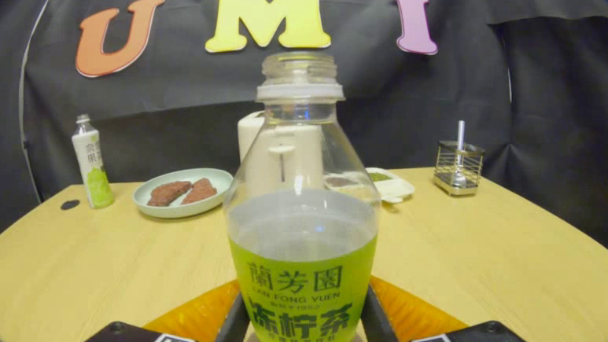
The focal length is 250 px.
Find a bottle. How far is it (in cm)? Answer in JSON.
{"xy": [300, 197], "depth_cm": 8.6}
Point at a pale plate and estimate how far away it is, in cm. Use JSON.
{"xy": [174, 211], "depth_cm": 35.3}
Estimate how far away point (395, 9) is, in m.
0.559
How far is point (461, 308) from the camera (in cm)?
17.6
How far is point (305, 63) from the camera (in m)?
0.088
